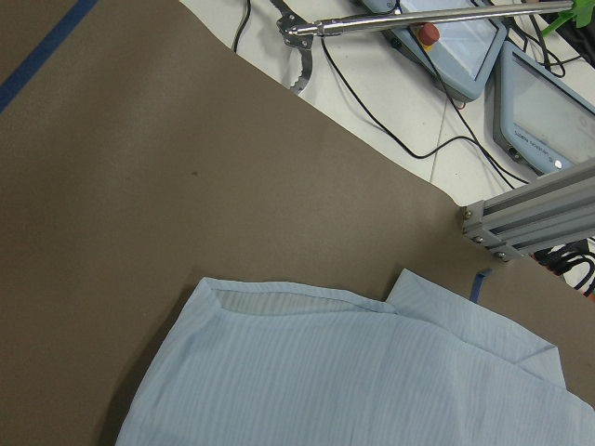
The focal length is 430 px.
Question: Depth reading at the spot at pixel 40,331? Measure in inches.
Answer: 9.1 in

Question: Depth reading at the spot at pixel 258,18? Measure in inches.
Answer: 20.4 in

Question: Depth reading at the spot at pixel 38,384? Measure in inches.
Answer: 8.8 in

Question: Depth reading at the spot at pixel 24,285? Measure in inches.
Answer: 9.2 in

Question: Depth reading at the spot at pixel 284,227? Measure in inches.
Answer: 12.8 in

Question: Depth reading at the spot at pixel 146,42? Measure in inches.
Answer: 12.4 in

